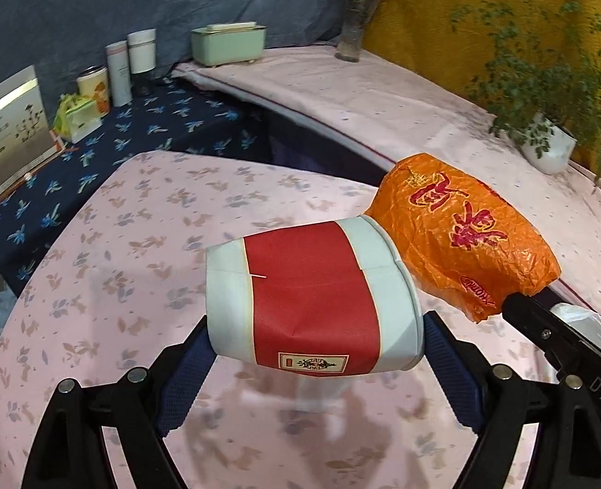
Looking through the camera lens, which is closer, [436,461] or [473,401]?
[473,401]

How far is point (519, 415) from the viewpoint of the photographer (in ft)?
0.151

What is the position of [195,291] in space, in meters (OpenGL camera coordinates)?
(-0.109, -0.049, -0.275)

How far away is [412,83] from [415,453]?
97.7cm

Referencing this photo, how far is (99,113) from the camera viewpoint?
54.2 centimetres

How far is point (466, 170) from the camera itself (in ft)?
1.418

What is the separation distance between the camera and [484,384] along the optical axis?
0.062m

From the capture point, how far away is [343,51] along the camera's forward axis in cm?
84.7

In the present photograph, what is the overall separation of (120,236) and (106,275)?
2.46 inches

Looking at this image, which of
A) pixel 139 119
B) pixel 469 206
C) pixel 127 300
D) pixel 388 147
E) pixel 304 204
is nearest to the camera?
pixel 469 206

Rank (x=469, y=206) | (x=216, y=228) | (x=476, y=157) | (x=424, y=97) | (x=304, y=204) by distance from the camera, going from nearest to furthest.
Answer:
(x=469, y=206) → (x=216, y=228) → (x=304, y=204) → (x=476, y=157) → (x=424, y=97)

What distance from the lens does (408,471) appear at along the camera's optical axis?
6.85 inches

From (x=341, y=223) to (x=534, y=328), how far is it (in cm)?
12.2

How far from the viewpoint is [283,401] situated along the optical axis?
21.6 cm

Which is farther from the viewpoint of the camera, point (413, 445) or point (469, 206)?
point (413, 445)

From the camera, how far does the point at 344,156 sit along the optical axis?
19.74 inches

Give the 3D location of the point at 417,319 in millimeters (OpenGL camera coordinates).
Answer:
(46, -30, -103)

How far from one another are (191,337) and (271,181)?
1.086ft

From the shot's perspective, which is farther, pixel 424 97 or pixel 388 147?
pixel 424 97

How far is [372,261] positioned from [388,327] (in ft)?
0.101

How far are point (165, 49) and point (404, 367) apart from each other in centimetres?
92.7

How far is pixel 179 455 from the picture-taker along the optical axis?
0.560 ft

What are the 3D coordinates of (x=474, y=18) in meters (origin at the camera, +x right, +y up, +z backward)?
(0.551, 0.733, -0.557)
